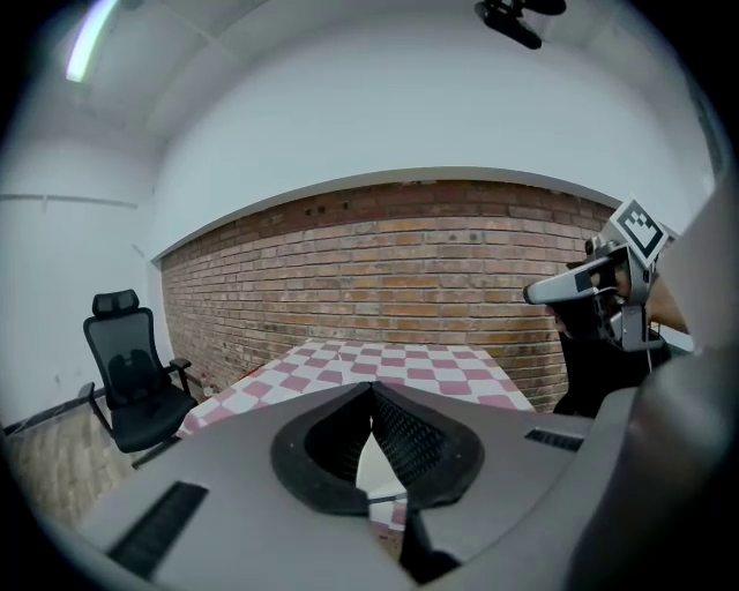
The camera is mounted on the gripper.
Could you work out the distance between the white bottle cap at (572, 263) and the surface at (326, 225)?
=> white bottle cap not found
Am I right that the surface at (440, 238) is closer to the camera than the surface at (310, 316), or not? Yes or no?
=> yes
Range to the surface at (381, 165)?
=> 54.2cm
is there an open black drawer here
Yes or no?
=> no
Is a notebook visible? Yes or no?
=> no
